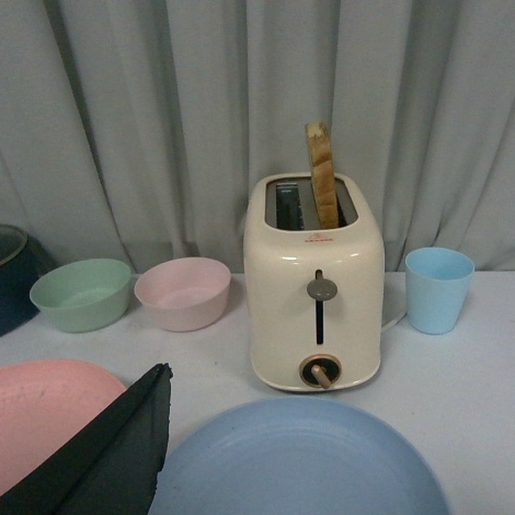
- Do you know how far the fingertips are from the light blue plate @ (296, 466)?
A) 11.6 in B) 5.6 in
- A
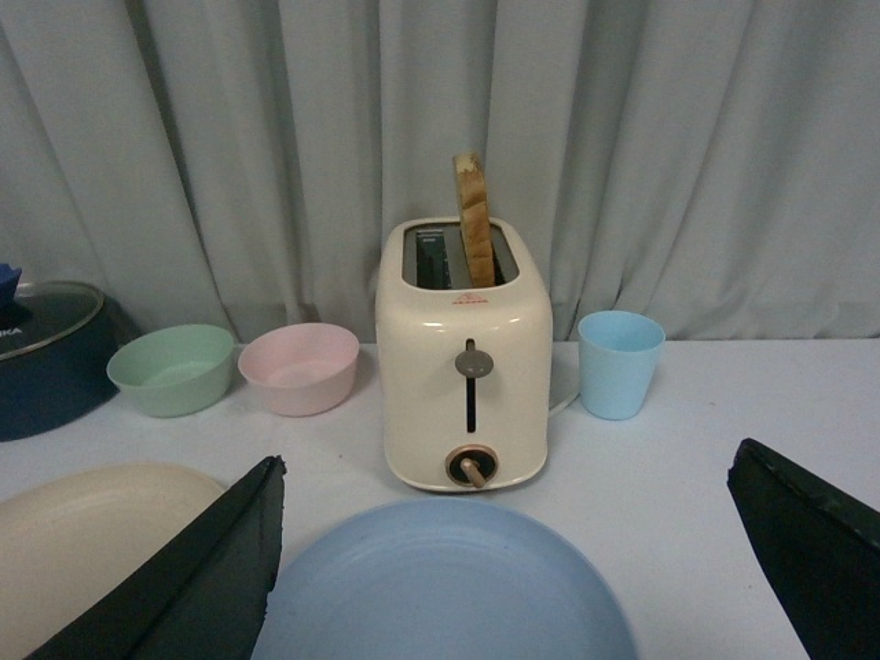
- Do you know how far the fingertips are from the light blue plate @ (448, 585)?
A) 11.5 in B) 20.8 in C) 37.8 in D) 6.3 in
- A
